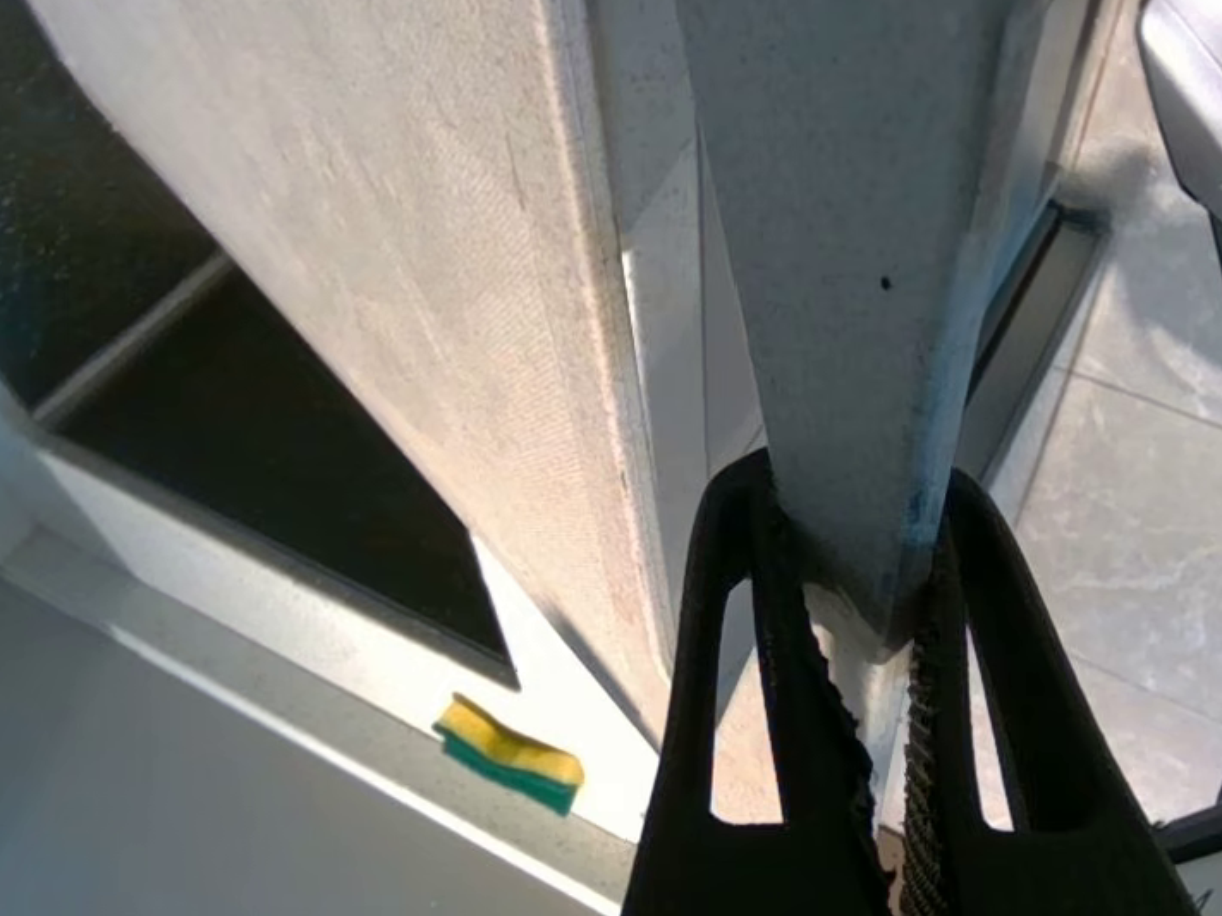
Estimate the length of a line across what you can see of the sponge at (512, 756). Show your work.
Physical span ≈ 9.8 cm
Opposite edges: (439, 718), (576, 790)
Apparent span = √((576 - 439)² + (790 - 718)²) = 155 px
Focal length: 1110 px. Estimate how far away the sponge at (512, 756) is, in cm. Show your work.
Depth = focal length · physical span / apparent span = 1110 · 9.8 / 155 = 70.2 cm
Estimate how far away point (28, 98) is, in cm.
66.0
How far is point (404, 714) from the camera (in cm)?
80.0
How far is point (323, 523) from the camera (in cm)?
73.3
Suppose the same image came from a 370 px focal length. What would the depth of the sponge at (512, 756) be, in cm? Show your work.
Depth = focal length · physical span / apparent span = 370 · 9.8 / 155 = 23.4 cm
